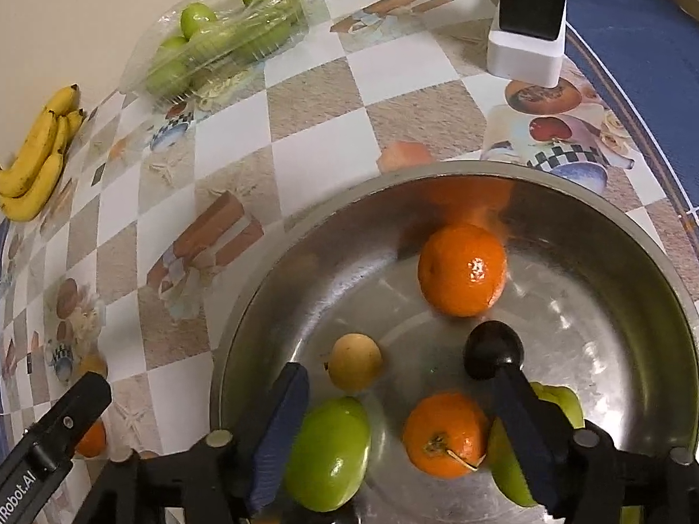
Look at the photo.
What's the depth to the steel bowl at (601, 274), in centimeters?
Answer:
15.1 cm
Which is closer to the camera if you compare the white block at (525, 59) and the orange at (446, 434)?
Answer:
the orange
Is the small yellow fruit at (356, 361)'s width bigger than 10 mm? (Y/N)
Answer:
Y
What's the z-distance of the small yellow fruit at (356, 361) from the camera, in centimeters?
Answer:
15.3 cm
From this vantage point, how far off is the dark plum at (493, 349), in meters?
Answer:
0.142 m
